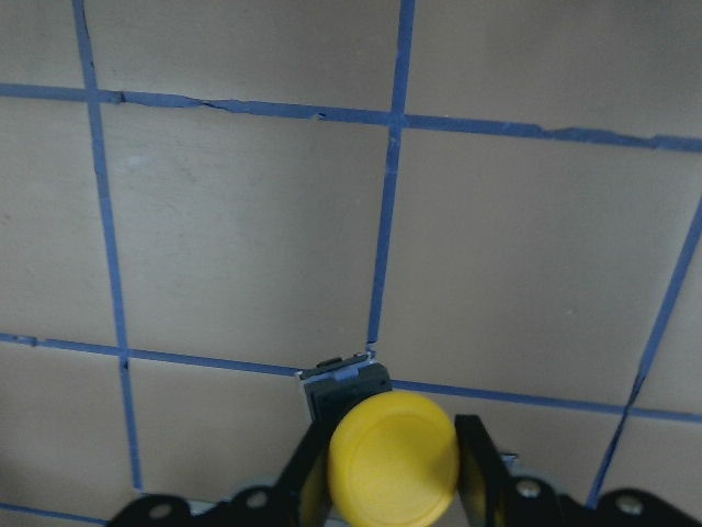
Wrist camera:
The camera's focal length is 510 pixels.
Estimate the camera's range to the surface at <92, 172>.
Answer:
Seen from the camera, the surface at <92, 172> lies at a depth of 16.8 inches.
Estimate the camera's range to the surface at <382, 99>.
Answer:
Seen from the camera, the surface at <382, 99> lies at a depth of 14.9 inches.
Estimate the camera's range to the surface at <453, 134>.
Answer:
Seen from the camera, the surface at <453, 134> lies at a depth of 15.0 inches.
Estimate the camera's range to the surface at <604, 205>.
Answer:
Seen from the camera, the surface at <604, 205> lies at a depth of 15.4 inches.
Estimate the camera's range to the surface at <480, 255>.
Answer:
Seen from the camera, the surface at <480, 255> lies at a depth of 16.5 inches.
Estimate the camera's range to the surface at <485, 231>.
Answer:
Seen from the camera, the surface at <485, 231> lies at a depth of 16.1 inches.
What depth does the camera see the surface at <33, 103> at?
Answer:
The surface at <33, 103> sits 16.0 inches from the camera.
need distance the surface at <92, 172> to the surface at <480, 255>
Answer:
The vector from the surface at <92, 172> to the surface at <480, 255> has a length of 13.0 inches.
